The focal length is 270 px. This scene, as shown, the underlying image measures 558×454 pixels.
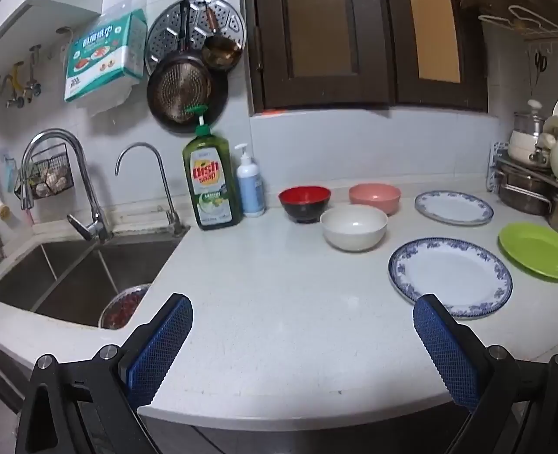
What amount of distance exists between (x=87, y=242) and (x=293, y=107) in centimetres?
71.4

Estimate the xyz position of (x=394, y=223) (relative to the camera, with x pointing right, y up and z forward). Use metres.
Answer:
(0.247, 0.007, 0.535)

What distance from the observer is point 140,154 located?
65.1cm

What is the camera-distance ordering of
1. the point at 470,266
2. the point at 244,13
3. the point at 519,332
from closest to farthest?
the point at 519,332, the point at 470,266, the point at 244,13

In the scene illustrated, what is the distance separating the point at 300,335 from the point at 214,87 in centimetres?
53.7

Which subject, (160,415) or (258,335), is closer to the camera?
(160,415)

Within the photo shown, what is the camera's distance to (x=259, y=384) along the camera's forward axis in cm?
24.7

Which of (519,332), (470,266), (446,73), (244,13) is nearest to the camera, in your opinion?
(519,332)

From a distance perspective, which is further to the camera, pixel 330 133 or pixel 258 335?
pixel 330 133

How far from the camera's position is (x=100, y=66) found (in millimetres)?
440

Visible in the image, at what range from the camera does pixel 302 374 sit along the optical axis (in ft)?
0.837

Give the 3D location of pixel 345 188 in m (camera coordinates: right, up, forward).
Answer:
(0.170, 0.097, 0.662)

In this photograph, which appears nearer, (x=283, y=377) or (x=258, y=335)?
(x=283, y=377)

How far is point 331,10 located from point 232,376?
77.9 centimetres

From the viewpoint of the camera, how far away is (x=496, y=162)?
564 mm

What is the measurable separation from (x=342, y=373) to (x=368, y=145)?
0.542 metres

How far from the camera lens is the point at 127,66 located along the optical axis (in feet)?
1.489

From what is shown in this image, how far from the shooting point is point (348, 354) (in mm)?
270

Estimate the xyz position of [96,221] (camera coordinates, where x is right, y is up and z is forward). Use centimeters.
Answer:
(-51.9, 1.1, 62.9)

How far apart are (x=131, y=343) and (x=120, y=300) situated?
0.682 metres

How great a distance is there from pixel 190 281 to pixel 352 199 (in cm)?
37.6

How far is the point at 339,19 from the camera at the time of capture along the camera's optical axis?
0.519 meters

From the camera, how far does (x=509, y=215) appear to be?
48.5cm
